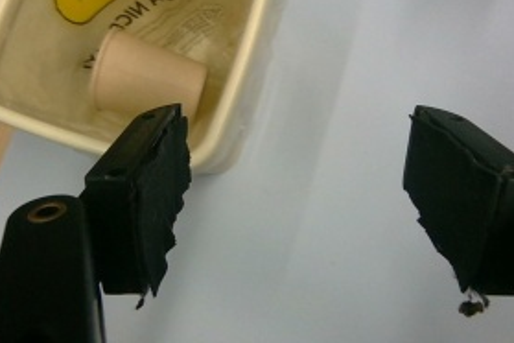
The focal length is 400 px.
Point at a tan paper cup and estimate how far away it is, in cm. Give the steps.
Position in the image: (146, 78)
Edges: (95, 66), (202, 93)
Size in pixels = √((202 - 95)² + (93 - 66)²) = 110 px
True size ≈ 8.4 cm
Distance from the camera = focal length × true size / size in pixels = 400 × 8.4 / 110 = 30.5 cm
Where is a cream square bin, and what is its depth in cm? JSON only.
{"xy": [201, 4], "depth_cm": 34.6}
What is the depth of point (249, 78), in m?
0.239
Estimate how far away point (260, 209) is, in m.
0.356
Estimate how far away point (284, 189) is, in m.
0.358
